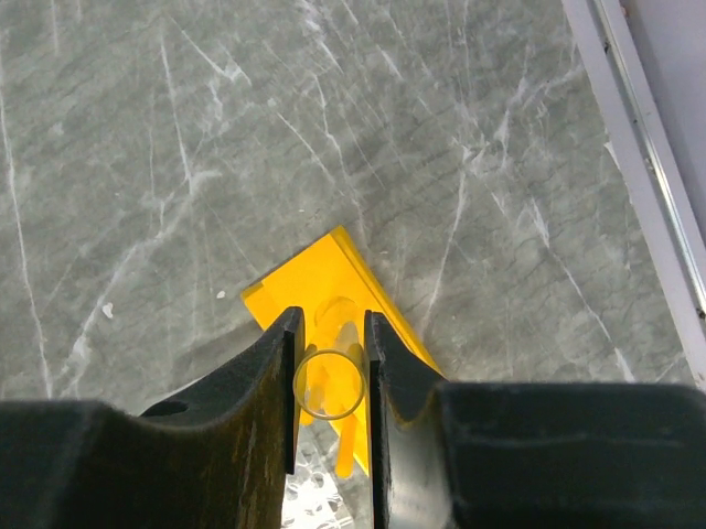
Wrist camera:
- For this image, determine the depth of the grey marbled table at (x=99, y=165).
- approximately 307mm
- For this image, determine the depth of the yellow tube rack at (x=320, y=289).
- approximately 295mm
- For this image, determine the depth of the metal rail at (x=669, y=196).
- approximately 306mm
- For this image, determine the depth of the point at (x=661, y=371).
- approximately 303mm
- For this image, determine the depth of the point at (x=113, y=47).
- approximately 302mm
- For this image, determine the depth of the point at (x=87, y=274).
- approximately 313mm
